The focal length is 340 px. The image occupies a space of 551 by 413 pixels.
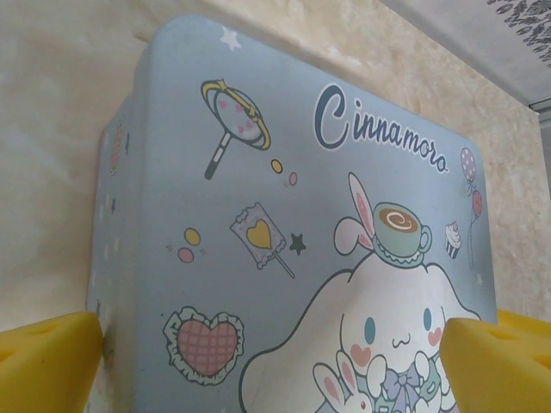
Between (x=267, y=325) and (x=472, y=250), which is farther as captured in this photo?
(x=472, y=250)

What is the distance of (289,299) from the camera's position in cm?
8.8

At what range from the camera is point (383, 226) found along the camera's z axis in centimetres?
11.6

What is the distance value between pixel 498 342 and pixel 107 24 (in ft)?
0.583

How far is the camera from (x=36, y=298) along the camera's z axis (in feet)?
0.386

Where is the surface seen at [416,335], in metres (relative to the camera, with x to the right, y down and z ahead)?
(0.052, 0.045, 0.118)

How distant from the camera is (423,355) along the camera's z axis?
0.119 metres

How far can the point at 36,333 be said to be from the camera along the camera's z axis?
78 millimetres

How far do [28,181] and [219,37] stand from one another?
89 mm

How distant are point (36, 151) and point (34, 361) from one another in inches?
3.33

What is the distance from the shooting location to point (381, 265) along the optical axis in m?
0.112

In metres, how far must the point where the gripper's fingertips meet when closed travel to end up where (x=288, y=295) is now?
0.014

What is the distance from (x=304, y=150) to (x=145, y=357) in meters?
0.066

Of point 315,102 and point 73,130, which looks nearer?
point 315,102

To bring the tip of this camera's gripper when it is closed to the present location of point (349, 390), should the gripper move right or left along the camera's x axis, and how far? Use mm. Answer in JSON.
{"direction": "right", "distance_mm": 22}

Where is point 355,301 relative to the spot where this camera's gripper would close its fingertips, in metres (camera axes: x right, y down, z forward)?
(0.025, -0.006, 0.009)

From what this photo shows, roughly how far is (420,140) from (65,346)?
5.42 inches

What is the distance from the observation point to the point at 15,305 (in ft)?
0.374

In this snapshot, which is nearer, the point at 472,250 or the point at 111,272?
the point at 111,272

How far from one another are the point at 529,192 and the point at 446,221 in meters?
0.424

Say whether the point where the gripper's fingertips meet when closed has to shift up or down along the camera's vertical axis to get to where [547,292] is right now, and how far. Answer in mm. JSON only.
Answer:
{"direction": "down", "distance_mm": 77}

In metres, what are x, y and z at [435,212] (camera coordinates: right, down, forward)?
(0.067, 0.001, 0.136)

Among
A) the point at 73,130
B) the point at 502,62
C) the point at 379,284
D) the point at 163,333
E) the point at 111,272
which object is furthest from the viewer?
the point at 502,62

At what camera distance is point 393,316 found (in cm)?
11.2

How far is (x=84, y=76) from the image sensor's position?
0.137 meters

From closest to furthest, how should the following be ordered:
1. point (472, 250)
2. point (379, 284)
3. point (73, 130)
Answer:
point (379, 284), point (73, 130), point (472, 250)

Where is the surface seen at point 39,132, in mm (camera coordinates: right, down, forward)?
(-86, -28, 125)
